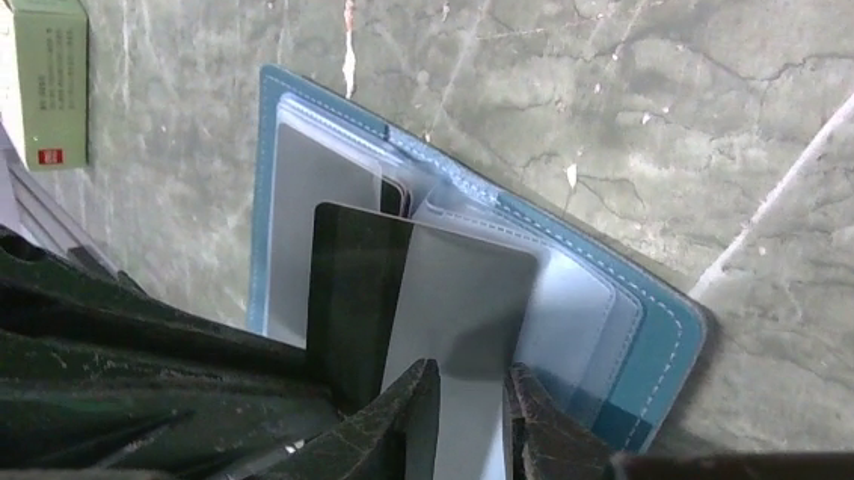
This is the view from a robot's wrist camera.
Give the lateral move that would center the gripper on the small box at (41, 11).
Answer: Left 23 centimeters
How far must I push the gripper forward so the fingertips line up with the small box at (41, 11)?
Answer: Roughly 22 centimeters
